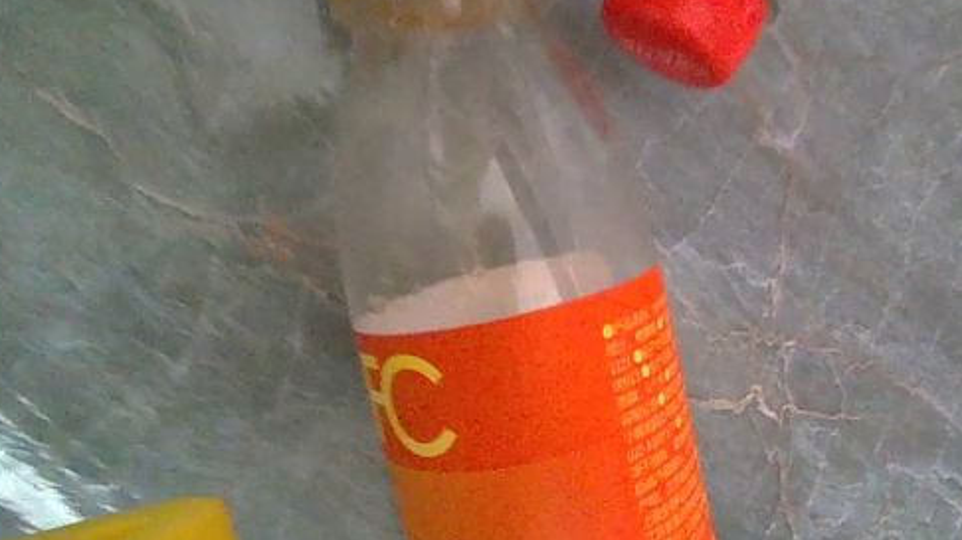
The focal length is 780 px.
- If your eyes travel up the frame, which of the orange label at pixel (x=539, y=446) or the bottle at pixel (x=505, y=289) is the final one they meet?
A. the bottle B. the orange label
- A
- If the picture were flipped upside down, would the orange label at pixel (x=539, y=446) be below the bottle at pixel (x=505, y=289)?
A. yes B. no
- B
